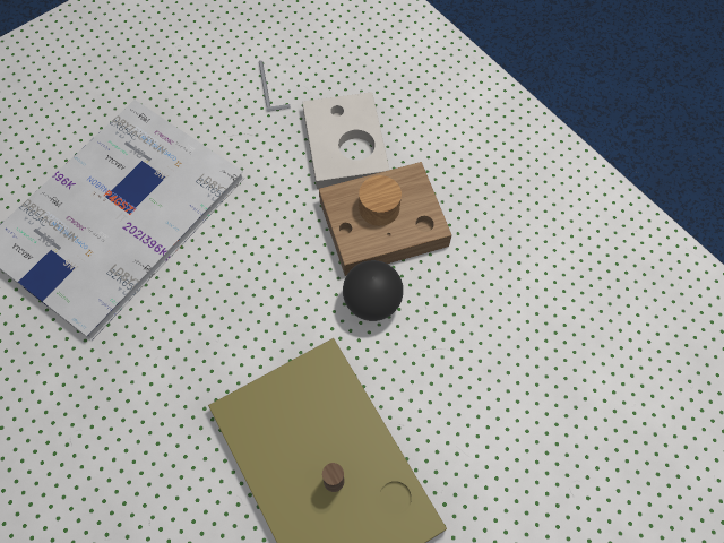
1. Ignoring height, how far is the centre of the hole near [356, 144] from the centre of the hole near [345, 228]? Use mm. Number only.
104
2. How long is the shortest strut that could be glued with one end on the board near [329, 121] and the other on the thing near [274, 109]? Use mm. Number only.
14
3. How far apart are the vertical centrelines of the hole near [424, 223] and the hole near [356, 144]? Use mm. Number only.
119
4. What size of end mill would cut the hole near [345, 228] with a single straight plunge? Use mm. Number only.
13
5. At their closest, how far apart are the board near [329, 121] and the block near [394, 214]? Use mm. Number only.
4
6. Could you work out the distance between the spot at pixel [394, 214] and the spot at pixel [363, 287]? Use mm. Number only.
90
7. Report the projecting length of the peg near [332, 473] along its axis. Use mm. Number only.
37
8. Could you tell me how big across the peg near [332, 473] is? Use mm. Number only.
18
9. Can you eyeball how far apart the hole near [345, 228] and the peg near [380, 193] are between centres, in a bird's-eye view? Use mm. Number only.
40
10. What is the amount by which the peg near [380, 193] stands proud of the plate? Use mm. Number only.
27
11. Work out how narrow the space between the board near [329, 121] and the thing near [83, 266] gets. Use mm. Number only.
72
